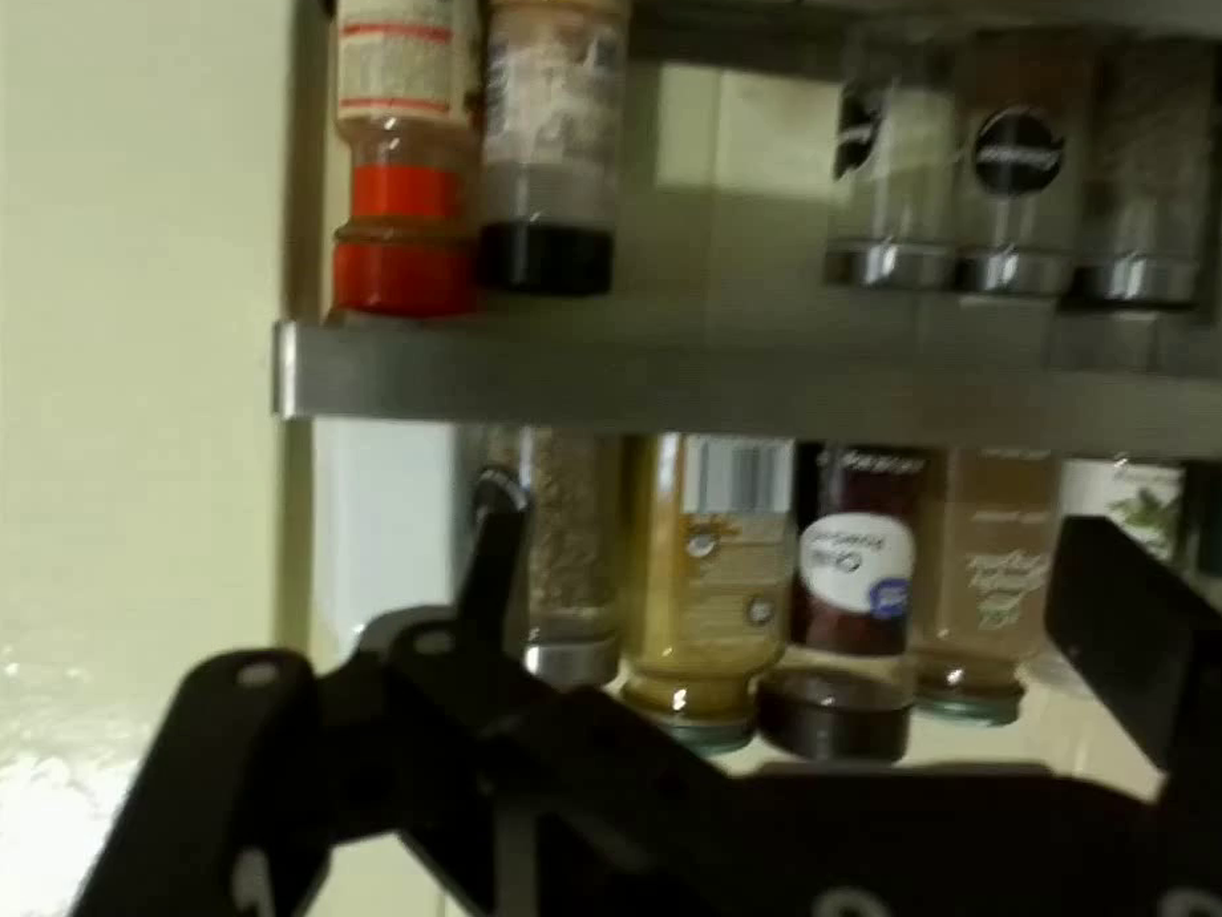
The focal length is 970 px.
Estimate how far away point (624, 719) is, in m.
0.094
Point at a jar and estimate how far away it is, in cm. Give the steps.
Location: (708, 480)
Edge pixels: (625, 591), (787, 594)
Span in the image = sqrt((787 - 625)^2 + (594 - 591)^2) = 162 px
Physical span ≈ 5.0 cm
Distance = focal length * physical span / span in the image = 970 * 5.0 / 162 = 29.9 cm
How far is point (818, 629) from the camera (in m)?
0.300
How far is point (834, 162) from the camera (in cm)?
34.1
